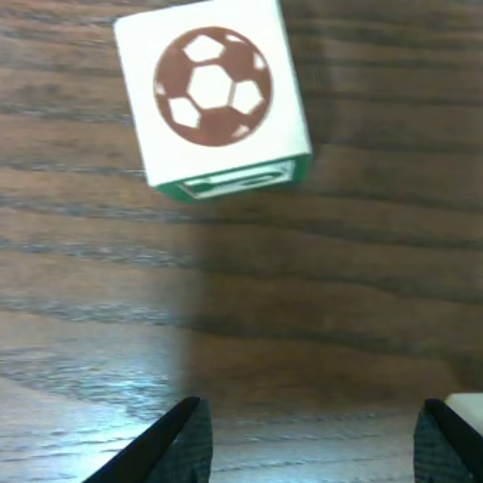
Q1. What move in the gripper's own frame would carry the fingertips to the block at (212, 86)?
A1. Left: 1.6 cm, up: 6.3 cm, forward: 1.6 cm.

